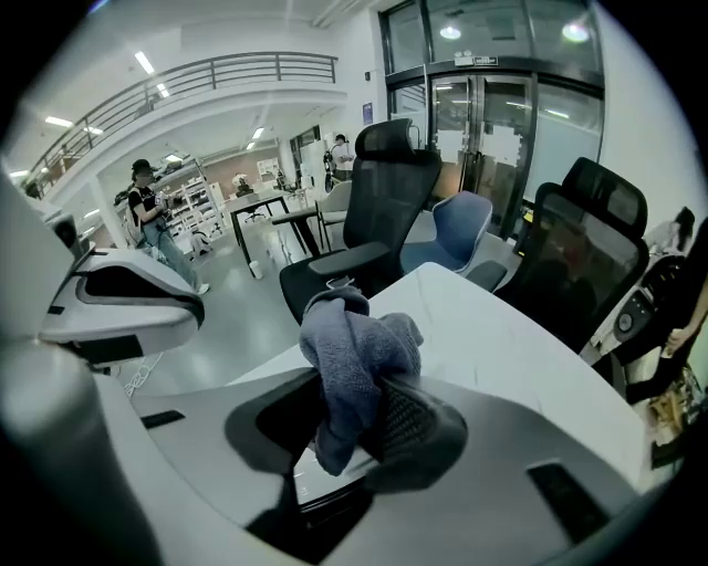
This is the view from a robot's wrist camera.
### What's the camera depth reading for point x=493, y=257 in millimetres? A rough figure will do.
1727

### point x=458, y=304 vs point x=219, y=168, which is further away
point x=219, y=168

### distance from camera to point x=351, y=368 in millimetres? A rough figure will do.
77

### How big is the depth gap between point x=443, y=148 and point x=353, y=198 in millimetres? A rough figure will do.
1246

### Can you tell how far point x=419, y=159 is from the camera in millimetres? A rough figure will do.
491

